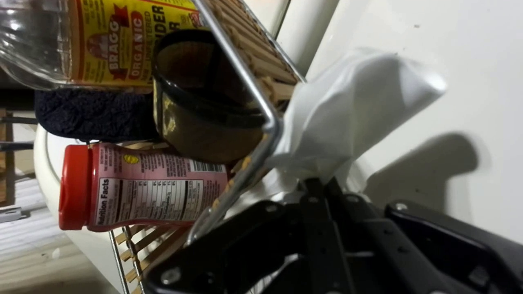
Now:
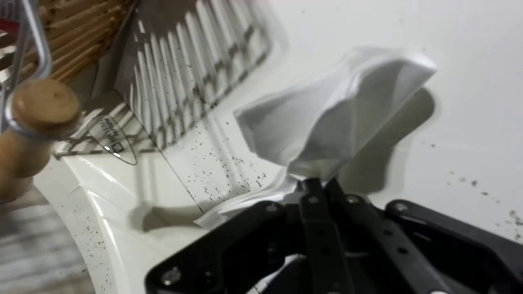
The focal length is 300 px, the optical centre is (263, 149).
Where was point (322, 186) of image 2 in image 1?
on the gripper
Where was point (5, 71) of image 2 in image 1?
[144, 247]
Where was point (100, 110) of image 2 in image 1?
hidden
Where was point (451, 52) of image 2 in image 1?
out of view
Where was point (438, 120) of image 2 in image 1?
out of view
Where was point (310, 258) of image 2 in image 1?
on the gripper
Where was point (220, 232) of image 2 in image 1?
on the gripper
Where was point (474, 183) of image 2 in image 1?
out of view
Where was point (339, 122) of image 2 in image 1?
moved
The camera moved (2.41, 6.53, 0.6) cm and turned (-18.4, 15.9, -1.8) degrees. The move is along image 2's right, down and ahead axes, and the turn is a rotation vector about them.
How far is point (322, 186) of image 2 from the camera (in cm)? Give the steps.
Match in image 1: it moves with the camera, so can't triangulate
Estimated depth ≈ 14.4 cm
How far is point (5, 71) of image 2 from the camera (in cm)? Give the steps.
Match in image 1: (144, 247)
Lens distortion: small
With the camera's turn undone = (144, 247) rotated by (18.4, -15.9, 1.8) degrees = (40, 149)
Parallax in y = 149 - 71 = 78 px
Pixels from centre = 149 - 149 = 0 px
Depth = (focal length · move down - pixels from centre · move ahead) / parallax = (300 · 6.53 - 0 · 0.6) / 78 = (1959 - 0) / 78 = 1959 / 78 = 25.1 cm
